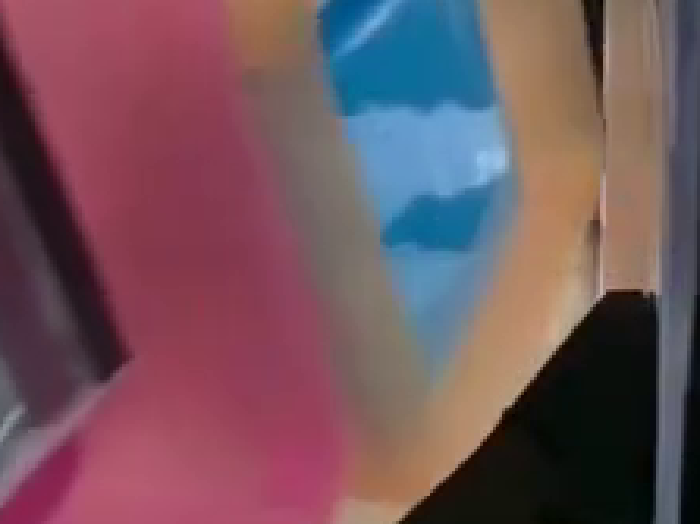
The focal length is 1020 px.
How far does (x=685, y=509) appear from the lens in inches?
2.58

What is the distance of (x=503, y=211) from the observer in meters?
0.445

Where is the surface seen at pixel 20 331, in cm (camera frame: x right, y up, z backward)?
(-6.9, -1.4, -24.6)

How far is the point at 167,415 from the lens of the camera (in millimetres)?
272

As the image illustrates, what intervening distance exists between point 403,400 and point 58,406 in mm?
109

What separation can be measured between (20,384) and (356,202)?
89 mm

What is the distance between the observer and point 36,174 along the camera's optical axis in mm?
249

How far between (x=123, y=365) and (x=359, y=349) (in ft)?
0.229

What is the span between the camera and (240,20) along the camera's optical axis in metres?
0.259

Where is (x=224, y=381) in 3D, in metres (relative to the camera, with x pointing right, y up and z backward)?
(-0.029, -0.029, -0.274)

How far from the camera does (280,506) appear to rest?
0.264 m

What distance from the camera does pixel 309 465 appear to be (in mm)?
268

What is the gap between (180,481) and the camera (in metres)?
0.265

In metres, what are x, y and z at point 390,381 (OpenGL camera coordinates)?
(0.014, -0.036, -0.317)

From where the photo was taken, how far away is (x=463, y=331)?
15.65 inches
